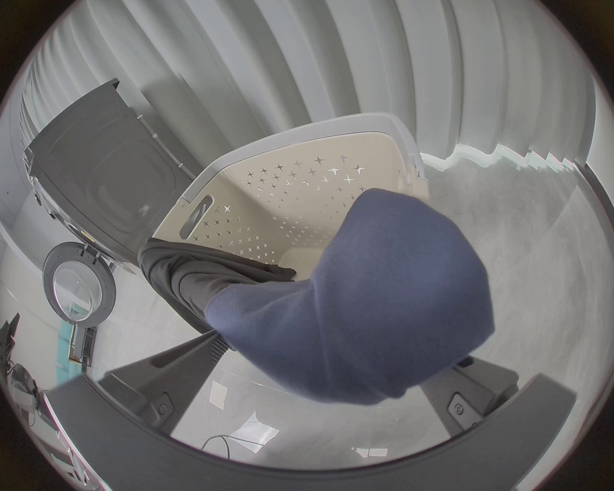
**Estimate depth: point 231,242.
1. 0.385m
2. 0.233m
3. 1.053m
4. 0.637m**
1

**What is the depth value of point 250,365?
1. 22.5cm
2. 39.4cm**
2

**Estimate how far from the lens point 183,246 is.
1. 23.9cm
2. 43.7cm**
1

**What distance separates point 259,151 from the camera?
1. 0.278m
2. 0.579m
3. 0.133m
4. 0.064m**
1

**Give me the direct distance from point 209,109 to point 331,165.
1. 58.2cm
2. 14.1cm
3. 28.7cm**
1

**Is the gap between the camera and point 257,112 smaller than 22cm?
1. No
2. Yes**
1

